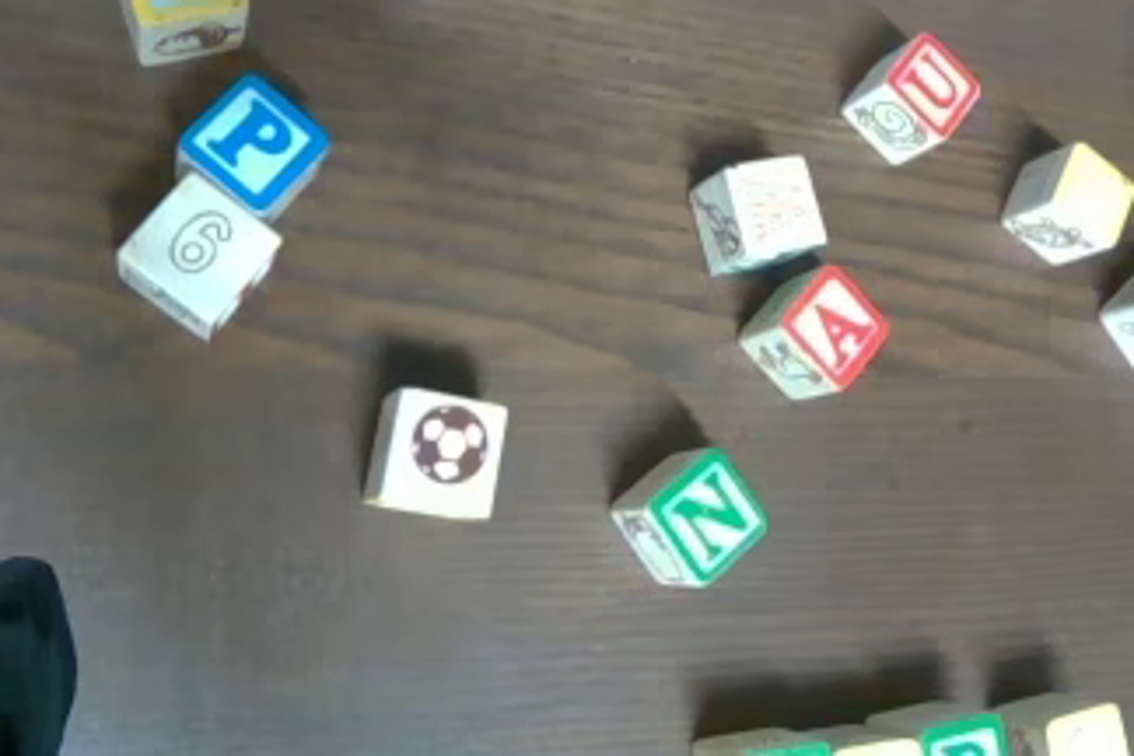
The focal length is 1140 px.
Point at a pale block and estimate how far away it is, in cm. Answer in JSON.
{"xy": [1065, 218], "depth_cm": 40.7}
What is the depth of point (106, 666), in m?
0.288
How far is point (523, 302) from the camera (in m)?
0.355
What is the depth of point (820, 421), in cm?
38.1
